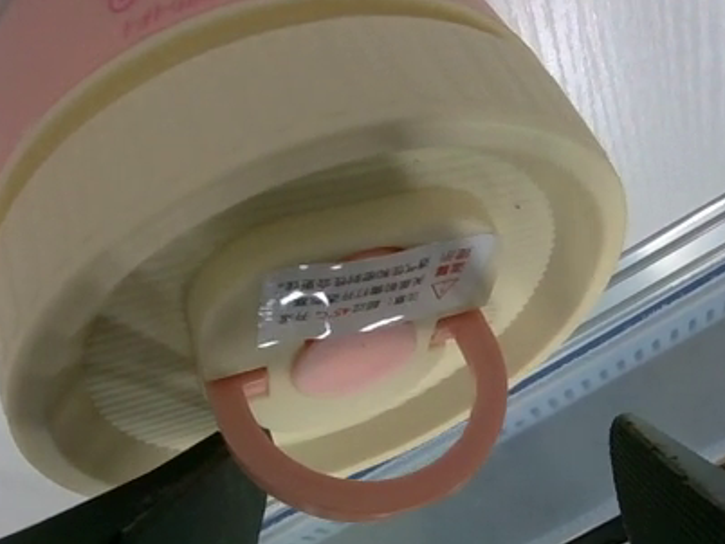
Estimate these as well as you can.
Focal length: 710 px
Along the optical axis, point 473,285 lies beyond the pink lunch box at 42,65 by 0.021 meters.
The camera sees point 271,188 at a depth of 0.091 meters.
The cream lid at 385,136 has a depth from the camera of 0.091 meters.
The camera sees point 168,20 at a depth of 0.098 meters.
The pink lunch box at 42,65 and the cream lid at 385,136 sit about 0.051 meters from each other.
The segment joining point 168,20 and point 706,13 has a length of 0.156 meters.
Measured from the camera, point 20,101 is 0.107 meters away.
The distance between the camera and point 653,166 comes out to 0.242 meters.
